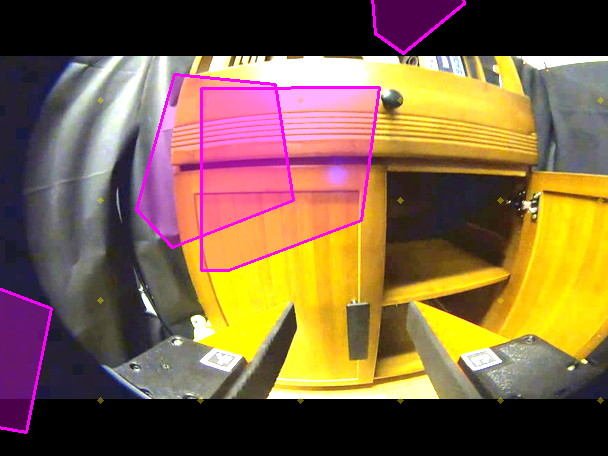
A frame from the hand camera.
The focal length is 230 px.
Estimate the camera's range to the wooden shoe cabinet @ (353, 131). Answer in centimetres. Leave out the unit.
20.5
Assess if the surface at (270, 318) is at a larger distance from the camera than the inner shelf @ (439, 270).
No
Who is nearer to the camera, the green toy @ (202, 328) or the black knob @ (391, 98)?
black knob
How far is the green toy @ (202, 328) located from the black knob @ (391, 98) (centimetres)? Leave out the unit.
60.7
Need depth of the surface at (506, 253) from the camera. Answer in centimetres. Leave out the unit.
26.5
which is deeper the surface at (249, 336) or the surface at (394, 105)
surface at (394, 105)
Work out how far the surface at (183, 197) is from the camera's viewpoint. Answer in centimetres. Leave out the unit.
24.7
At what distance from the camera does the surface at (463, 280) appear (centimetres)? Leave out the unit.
27.9
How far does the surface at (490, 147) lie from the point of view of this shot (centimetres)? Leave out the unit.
18.6
